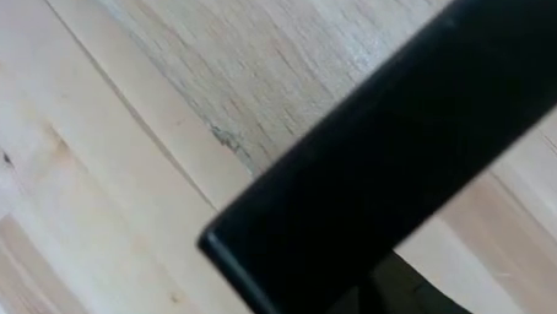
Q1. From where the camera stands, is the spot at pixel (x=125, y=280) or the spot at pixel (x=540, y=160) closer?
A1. The spot at pixel (x=540, y=160)

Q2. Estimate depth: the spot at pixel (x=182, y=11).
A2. 0.227 m

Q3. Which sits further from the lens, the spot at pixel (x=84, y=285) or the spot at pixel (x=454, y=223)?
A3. The spot at pixel (x=84, y=285)

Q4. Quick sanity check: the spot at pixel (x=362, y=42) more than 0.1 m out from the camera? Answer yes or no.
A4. Yes

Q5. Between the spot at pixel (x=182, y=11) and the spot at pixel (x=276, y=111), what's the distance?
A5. 0.077 m

